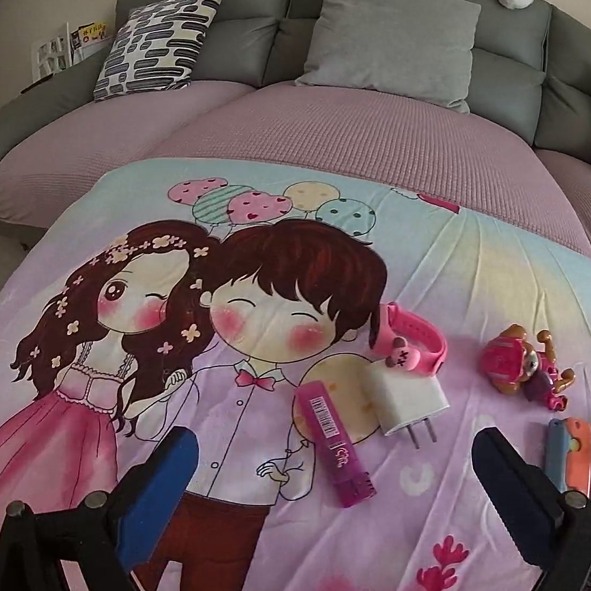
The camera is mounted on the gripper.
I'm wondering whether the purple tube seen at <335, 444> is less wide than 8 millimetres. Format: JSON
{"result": false}
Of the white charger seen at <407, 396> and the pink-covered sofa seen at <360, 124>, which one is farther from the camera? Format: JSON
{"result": "pink-covered sofa"}
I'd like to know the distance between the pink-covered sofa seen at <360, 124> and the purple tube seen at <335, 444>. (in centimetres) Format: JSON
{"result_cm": 49.5}
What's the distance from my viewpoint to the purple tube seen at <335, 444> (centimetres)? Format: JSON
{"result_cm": 18.0}
